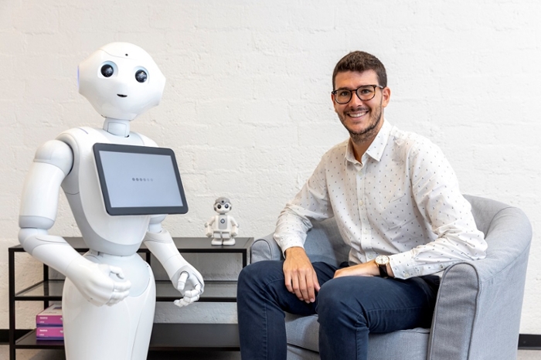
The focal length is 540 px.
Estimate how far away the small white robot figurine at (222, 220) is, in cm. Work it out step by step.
Endpoints: (221, 196), (221, 245)
True span ~ 22.7 cm
Span in pixels = 245 - 196 = 49 px
Depth = focal length * true span / span in pixels = 540 * 22.7 / 49 = 250.2 cm
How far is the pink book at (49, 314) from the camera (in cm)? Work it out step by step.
Endpoints: (36, 315), (62, 315)
True span ~ 12.3 cm
Span in pixels = 62 - 36 = 26 px
Depth = focal length * true span / span in pixels = 540 * 12.3 / 26 = 255.5 cm
